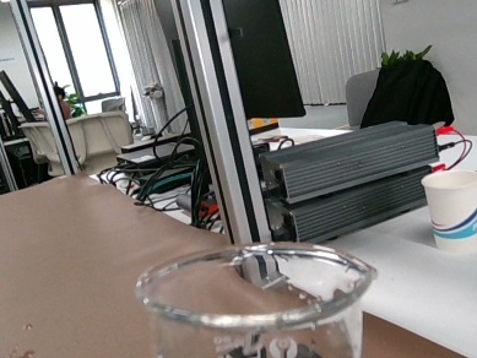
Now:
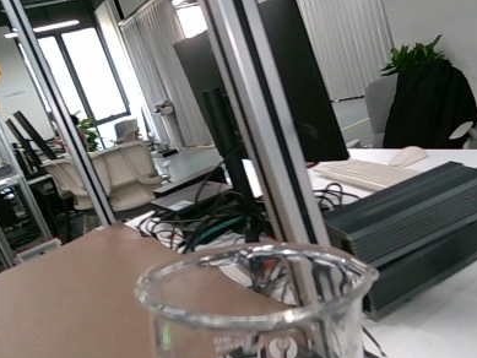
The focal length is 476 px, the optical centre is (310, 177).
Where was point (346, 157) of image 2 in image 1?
[302, 114]
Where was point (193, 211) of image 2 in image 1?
[153, 164]
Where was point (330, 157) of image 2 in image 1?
[286, 113]
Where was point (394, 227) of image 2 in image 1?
[326, 164]
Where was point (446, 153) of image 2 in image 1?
hidden
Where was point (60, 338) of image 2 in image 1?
out of view
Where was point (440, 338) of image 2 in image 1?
hidden
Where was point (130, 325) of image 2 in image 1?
[68, 248]
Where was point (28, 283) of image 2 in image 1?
out of view
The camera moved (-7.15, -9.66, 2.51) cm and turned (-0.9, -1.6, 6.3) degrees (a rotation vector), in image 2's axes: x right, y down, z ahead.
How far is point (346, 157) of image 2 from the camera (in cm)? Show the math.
Match in image 1: (302, 114)
Lens distortion: small
Without the rotation = (302, 114) rotated by (0.9, 1.6, -6.3) degrees = (308, 107)
Shift in y = 107 - 157 = -50 px
Pixels from centre = 107 - 177 = -70 px
Depth = (focal length * move down - pixels from centre * move ahead) / shift = (476 * (-9.66) - (-70) * 2.51) / (-50) = (-4598.16 - (-175.7)) / (-50) = -4422.46 / (-50) = 88.4 cm
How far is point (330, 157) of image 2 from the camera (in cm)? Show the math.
Match in image 1: (286, 113)
Lens distortion: small
Without the rotation = (286, 113) rotated by (0.9, 1.6, -6.3) degrees = (292, 108)
Shift in y = 108 - 157 = -49 px
Pixels from centre = 108 - 177 = -69 px
Depth = (focal length * move down - pixels from centre * move ahead) / shift = (476 * (-9.66) - (-69) * 2.51) / (-49) = (-4598.16 - (-173.19)) / (-49) = -4424.97 / (-49) = 90.3 cm
